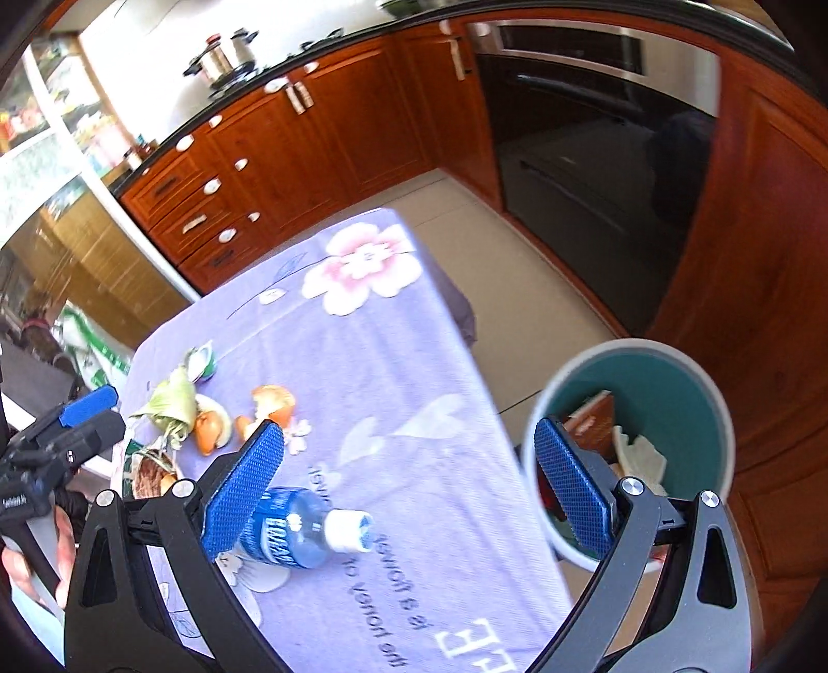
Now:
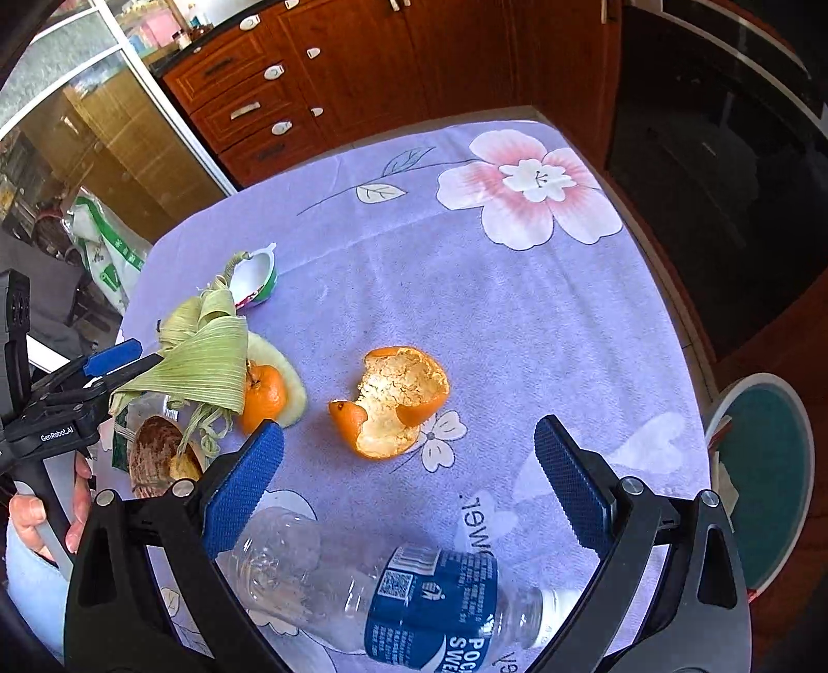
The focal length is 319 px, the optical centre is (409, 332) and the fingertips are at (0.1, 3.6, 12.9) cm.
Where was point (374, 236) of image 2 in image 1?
[268, 326]
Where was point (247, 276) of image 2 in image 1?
[198, 363]
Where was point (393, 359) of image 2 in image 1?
[264, 392]
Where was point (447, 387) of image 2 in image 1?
[293, 404]
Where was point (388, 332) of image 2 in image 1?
[272, 382]
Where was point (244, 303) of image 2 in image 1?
[196, 379]
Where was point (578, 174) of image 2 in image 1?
[396, 245]
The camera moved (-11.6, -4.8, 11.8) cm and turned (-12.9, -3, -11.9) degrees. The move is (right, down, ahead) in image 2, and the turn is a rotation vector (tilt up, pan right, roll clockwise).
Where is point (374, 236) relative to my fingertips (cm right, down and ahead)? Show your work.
Same point in image 1: (268, 326)
Lens distortion: too large to triangulate
Depth by eye: about 24.3 cm
Right of the camera: about -2.8 cm
Down from the camera: about -7.6 cm
Offset = (right, down, depth) - fingertips = (-2.8, -7.6, 24.3) - (0.1, 3.6, 12.9) = (-2.9, -11.2, 11.4) cm
Between the fingers? no
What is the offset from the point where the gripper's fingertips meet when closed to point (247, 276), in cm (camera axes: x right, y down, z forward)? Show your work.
Same point in image 1: (198, 363)
Lens distortion: too large to triangulate
Depth by eye: about 24.2 cm
Right of the camera: about -13.7 cm
Down from the camera: about -4.8 cm
Offset = (right, down, depth) - fingertips = (-13.7, -4.8, 24.2) - (0.1, 3.6, 12.9) = (-13.8, -8.4, 11.3) cm
Between the fingers? no
